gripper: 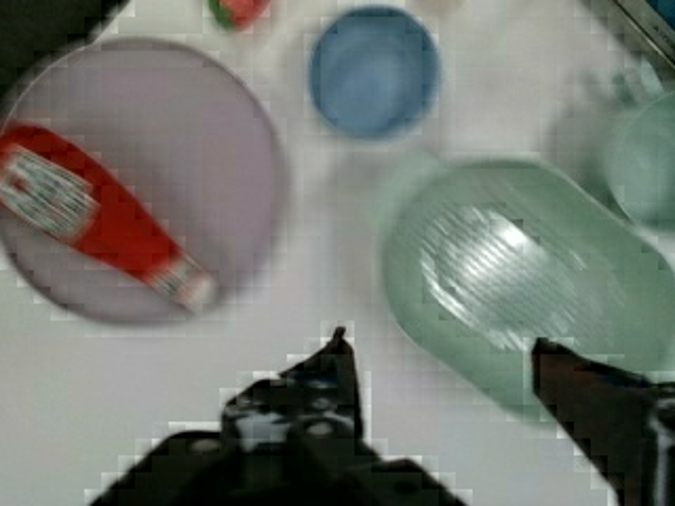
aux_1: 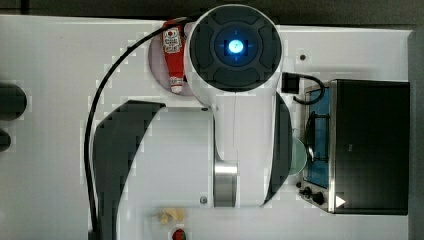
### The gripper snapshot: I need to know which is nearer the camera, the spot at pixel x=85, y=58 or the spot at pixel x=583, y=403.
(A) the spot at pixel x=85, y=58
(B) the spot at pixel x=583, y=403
B

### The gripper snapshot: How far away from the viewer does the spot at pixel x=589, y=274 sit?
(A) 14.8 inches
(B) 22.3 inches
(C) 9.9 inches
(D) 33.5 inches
B

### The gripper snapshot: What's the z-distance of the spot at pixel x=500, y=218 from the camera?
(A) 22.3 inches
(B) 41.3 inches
A

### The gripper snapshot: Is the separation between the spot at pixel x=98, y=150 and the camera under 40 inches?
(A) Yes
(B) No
A

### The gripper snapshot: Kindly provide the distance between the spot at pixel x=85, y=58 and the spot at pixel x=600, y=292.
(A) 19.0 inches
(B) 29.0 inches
A

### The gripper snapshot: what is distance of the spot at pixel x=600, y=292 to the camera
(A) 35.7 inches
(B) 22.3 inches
B

